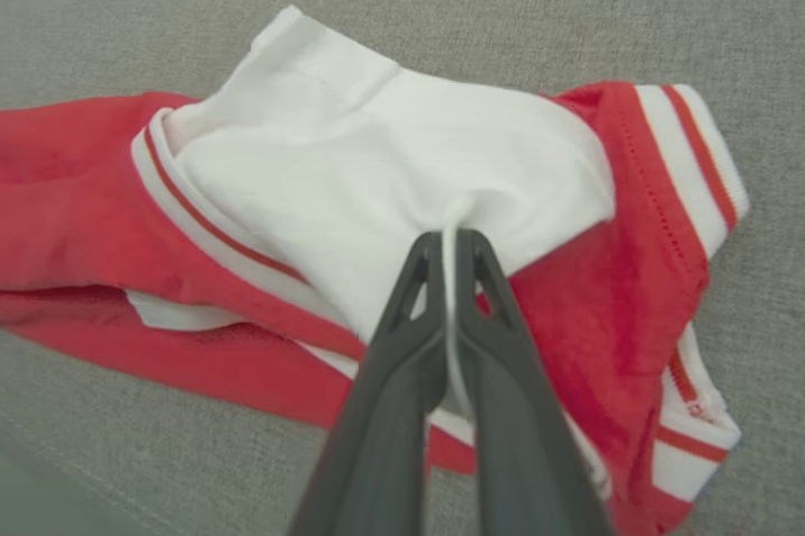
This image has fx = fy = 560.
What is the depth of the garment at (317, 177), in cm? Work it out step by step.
True span ≈ 11.5 cm
Endpoints: (245, 404), (360, 46)
Span in the image = √((360 - 245)² + (404 - 46)²) = 376 px
Distance from the camera = focal length × true span / span in the image = 560 × 11.5 / 376 = 17.1 cm
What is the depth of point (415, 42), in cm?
20.6
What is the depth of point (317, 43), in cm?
15.9
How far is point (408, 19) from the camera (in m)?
0.214
